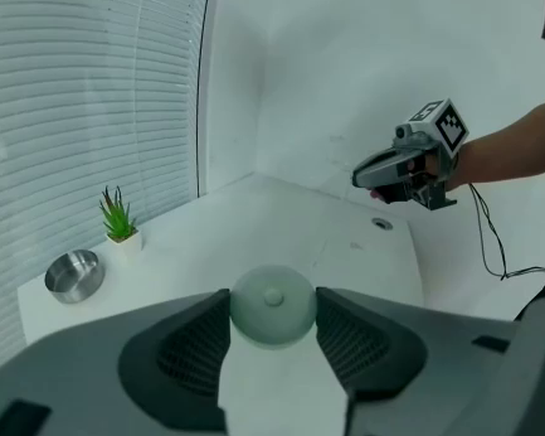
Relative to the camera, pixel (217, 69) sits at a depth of 425mm.
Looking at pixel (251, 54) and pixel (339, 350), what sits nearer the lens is pixel (339, 350).
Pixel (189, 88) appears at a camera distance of 402mm.
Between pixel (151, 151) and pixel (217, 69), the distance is 293mm.
